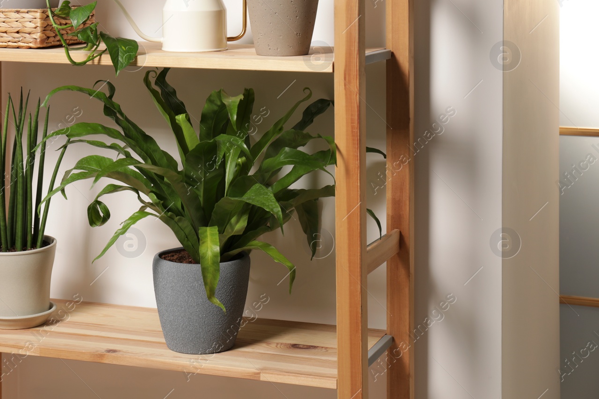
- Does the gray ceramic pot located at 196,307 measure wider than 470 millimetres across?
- No.
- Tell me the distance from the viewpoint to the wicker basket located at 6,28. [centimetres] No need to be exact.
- ~208 centimetres.
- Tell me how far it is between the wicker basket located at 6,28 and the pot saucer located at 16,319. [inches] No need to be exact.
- ~21 inches.
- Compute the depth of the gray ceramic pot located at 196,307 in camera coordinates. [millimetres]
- ~2014 millimetres.
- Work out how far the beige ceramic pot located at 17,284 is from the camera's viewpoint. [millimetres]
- ~2156 millimetres.
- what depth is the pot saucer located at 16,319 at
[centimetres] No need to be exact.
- ~215 centimetres.
